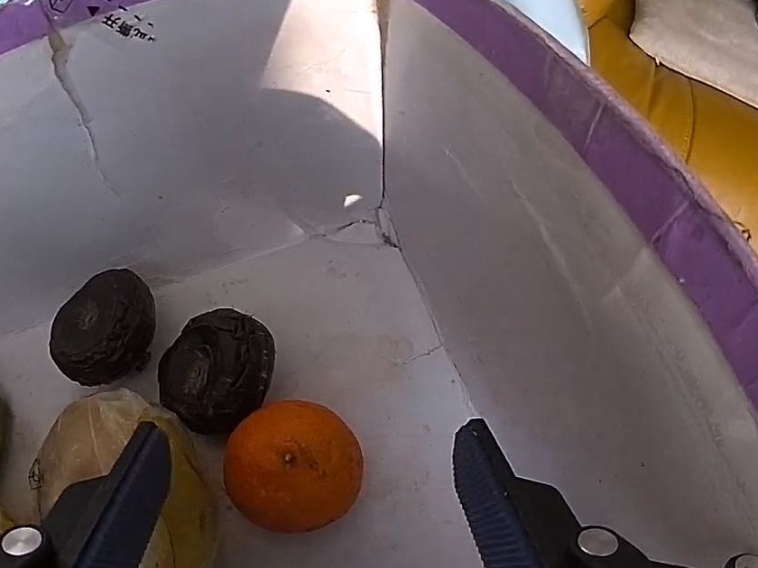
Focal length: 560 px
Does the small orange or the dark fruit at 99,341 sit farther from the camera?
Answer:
dark fruit
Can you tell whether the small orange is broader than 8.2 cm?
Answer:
Nope.
